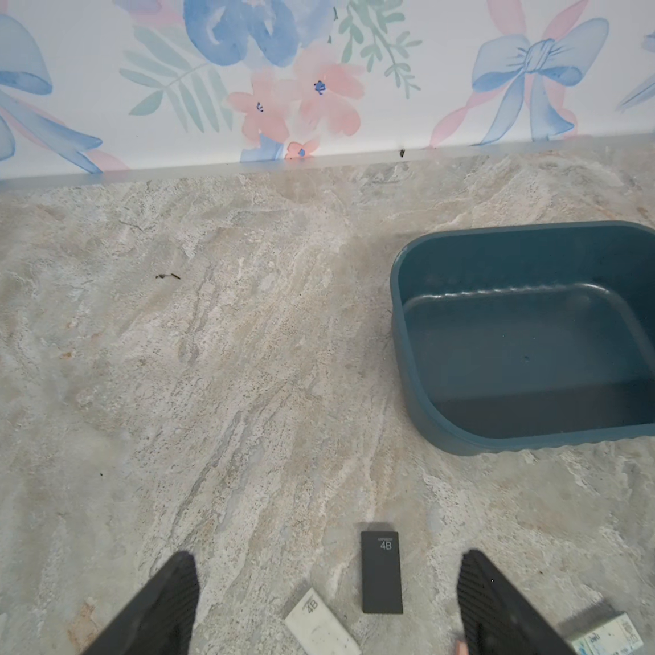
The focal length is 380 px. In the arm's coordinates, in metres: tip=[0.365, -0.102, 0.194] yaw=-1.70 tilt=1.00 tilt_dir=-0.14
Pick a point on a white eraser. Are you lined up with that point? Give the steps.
White eraser: pixel (323, 634)
Where the gripper would land if lowered straight down: (324, 580)
Offset right in the image ≈ -0.001 m
Offset up in the image ≈ -0.026 m
Image right, in the arm's axes = (cos(yaw), sin(yaw)) = (cos(-1.70), sin(-1.70)) = (-0.129, -0.992)
Image up, in the arm's axes = (-sin(yaw), cos(yaw)) = (0.992, -0.129)
Move = offset right × image right + offset up × image up = -0.001 × (-0.129, -0.992) + (-0.026) × (0.992, -0.129) = (-0.026, 0.004) m
New position = tip + move = (0.365, -0.102) + (-0.026, 0.004) = (0.339, -0.098) m
Length of the move = √((-0.026)² + 0.004²) = 0.026 m
Lined up (within 0.02 m)? 0.026 ≥ 0.02, so no
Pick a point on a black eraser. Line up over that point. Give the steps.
Black eraser: pixel (381, 571)
Where the gripper would land if lowered straight down: (324, 580)
Offset right in the image ≈ 0.037 m
Offset up in the image ≈ 0.005 m
Image right, in the arm's axes = (cos(yaw), sin(yaw)) = (cos(-1.70), sin(-1.70)) = (-0.129, -0.992)
Image up, in the arm's axes = (-sin(yaw), cos(yaw)) = (0.992, -0.129)
Move = offset right × image right + offset up × image up = 0.037 × (-0.129, -0.992) + 0.005 × (0.992, -0.129) = (0.000, -0.037) m
New position = tip + move = (0.365, -0.102) + (0.000, -0.037) = (0.365, -0.139) m
Length of the move = √(0.000² + (-0.037)²) = 0.037 m
Lined up before the move (within 0.02 m)? 0.037 ≥ 0.02, so no
